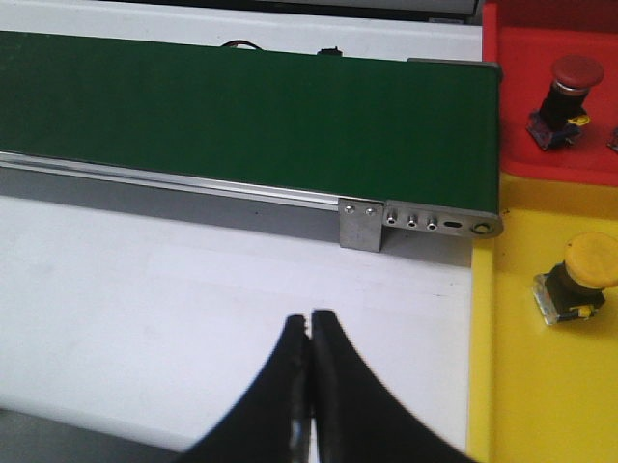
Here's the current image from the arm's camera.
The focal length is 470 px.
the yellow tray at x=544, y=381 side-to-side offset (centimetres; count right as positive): +15.8
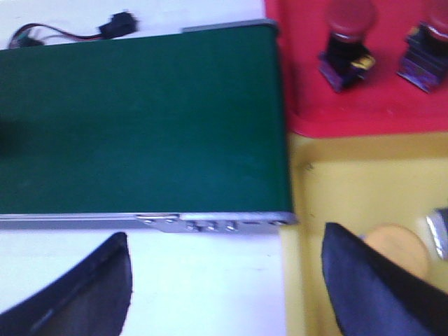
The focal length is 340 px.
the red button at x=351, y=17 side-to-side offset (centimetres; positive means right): +9.2
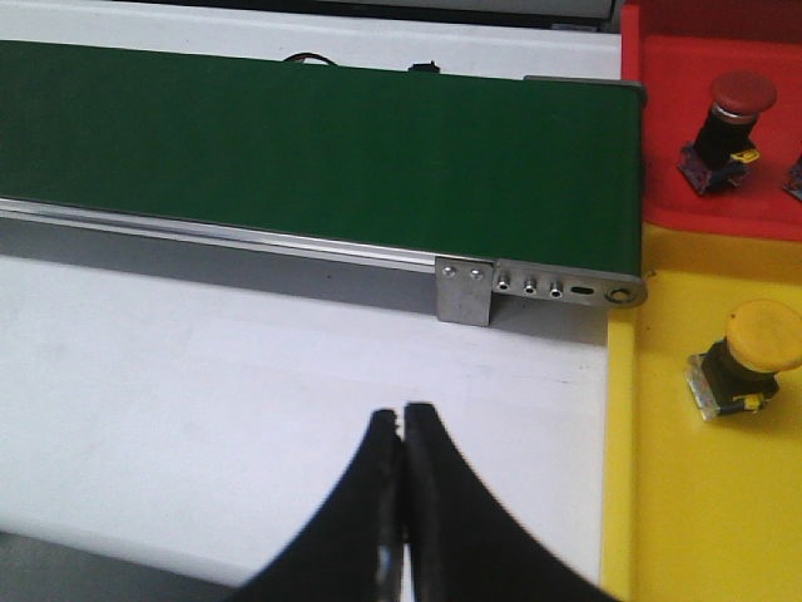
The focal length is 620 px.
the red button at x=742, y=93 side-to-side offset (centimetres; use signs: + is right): +20.6
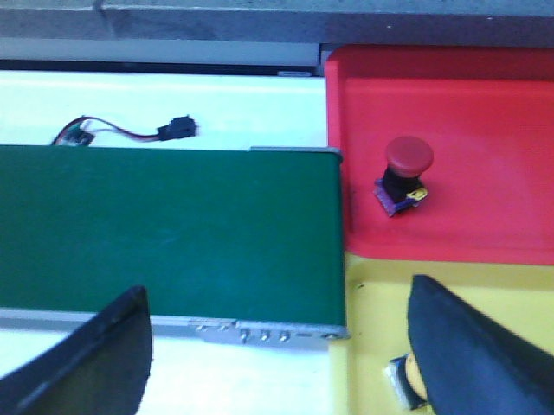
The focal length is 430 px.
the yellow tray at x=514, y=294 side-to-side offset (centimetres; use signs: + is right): +20.1
